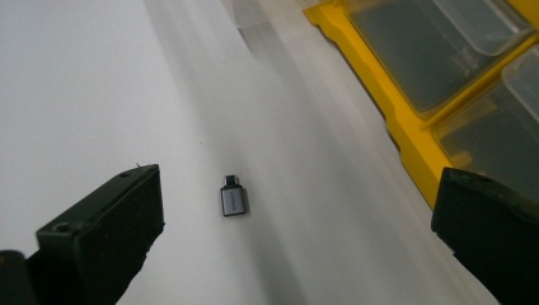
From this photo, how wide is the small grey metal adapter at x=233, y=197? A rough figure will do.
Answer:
My estimate is 15 mm.
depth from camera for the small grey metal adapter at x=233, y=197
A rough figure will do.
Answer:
Estimated at 178 mm.
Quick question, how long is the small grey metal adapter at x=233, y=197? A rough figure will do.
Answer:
That's around 27 mm.
